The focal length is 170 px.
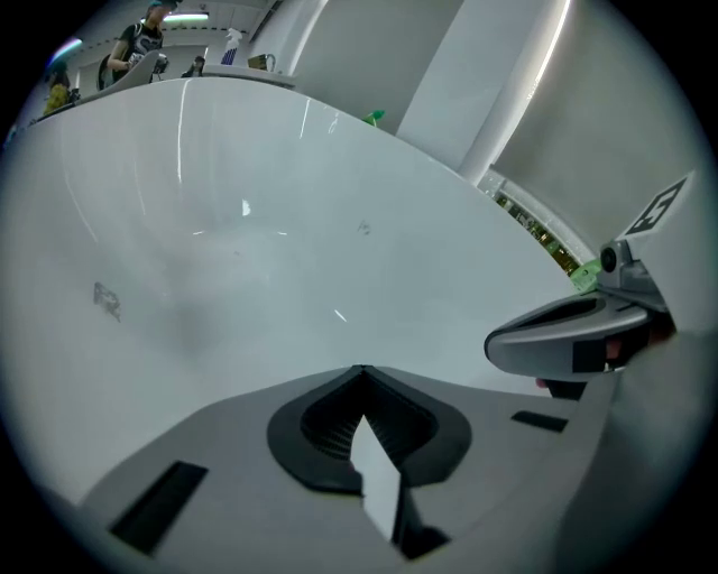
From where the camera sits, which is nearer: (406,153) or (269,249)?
(406,153)

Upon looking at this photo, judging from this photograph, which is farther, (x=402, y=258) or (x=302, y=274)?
(x=302, y=274)

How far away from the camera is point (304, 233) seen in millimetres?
549

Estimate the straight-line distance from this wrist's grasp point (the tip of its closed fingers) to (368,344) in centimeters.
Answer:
31.1

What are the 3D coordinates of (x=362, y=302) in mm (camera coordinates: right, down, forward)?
(8, 43, 423)

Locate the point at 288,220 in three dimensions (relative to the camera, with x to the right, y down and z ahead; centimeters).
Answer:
(-25.7, -23.6, 56.7)

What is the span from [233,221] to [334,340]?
0.542 meters

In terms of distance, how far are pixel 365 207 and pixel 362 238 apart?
0.244ft

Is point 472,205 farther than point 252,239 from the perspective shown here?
No

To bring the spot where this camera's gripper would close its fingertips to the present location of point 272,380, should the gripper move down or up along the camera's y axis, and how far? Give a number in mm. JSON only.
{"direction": "down", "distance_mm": 139}

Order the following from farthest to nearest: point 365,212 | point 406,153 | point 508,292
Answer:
point 365,212, point 406,153, point 508,292

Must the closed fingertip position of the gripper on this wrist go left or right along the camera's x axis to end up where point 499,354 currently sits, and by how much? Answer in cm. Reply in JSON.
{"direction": "right", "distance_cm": 8.8}

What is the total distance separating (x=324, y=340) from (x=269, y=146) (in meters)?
0.664

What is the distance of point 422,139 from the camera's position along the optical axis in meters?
0.310

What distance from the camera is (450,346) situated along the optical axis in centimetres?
29.9

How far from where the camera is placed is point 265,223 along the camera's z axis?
561 millimetres

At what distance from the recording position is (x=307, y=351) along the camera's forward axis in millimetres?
359

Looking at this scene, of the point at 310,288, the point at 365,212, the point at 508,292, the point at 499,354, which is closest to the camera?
the point at 499,354

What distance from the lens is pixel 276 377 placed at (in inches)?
11.79

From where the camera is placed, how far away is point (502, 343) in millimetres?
88

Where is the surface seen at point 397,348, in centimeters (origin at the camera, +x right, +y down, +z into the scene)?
(8.5, 14.2, 36.3)

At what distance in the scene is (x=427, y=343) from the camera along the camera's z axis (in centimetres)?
32.4

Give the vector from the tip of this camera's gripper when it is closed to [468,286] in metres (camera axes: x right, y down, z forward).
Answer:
(0.183, -0.051, 0.158)

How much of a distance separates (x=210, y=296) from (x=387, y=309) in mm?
441

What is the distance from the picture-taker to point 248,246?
494 mm

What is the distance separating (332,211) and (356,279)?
0.209 meters

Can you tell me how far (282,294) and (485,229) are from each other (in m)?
0.471
